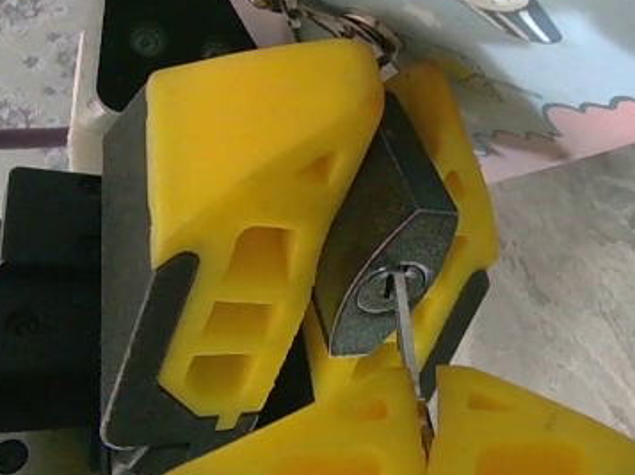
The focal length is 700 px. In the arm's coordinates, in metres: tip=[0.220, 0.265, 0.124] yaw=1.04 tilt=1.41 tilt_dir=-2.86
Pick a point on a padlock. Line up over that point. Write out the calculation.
Padlock: pixel (388, 225)
Spot straight below the gripper: right of the image
Offset right in the image ~ 0.003 m
Offset up in the image ~ 0.024 m
Image right, in the arm's axes = (cos(yaw), sin(yaw)) = (cos(1.04), sin(1.04)) = (0.506, 0.862)
Image up, in the arm's axes = (-sin(yaw), cos(yaw)) = (-0.862, 0.506)
Move = offset right * image right + offset up * image up = 0.003 * (0.506, 0.862) + 0.024 * (-0.862, 0.506) = (-0.019, 0.015) m
New position = tip + move = (0.220, 0.265) + (-0.019, 0.015) = (0.201, 0.280) m
Length of the move = sqrt((-0.019)**2 + 0.015**2) = 0.024 m
Lined up before the move (within 0.02 m)? 0.024 >= 0.02, so no
